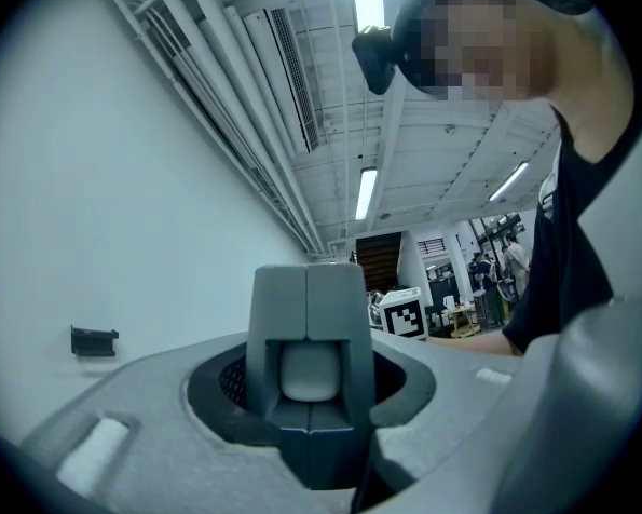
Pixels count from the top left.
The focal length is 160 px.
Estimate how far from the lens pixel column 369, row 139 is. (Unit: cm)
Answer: Approx. 164.2 cm.
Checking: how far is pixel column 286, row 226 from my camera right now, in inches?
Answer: Approx. 112.5 in.
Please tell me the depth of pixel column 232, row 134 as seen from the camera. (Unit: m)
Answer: Approx. 1.104 m.
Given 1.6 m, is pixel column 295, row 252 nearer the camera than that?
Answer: Nope.
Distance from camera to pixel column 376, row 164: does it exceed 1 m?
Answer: Yep.
